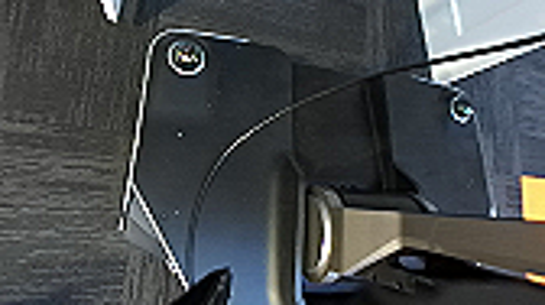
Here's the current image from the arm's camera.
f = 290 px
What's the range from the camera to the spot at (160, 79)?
41.3 centimeters
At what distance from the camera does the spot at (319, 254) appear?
35.3 centimeters
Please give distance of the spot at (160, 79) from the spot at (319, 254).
32.1 centimeters
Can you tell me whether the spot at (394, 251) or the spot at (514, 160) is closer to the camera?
the spot at (394, 251)
